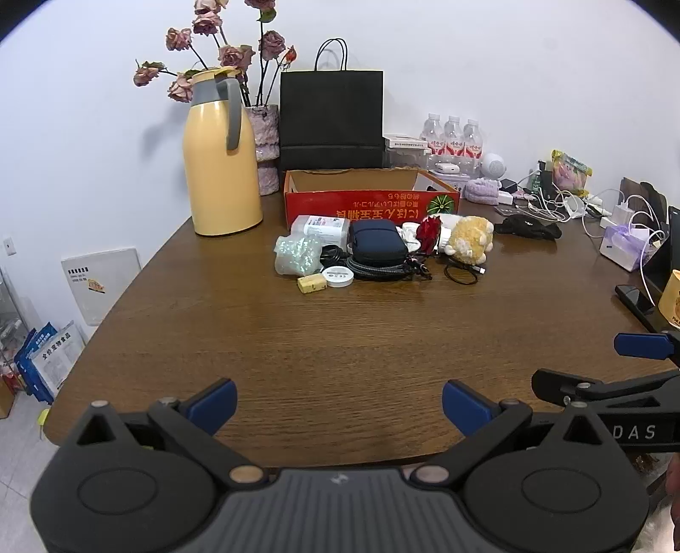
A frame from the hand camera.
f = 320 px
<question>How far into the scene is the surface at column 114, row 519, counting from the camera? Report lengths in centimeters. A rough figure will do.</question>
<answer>4 cm</answer>
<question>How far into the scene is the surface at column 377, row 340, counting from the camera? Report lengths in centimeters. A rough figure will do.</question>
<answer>31 cm</answer>
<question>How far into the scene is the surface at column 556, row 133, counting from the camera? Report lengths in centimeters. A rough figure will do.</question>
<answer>75 cm</answer>
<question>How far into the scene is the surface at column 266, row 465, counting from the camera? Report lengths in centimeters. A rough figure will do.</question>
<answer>20 cm</answer>
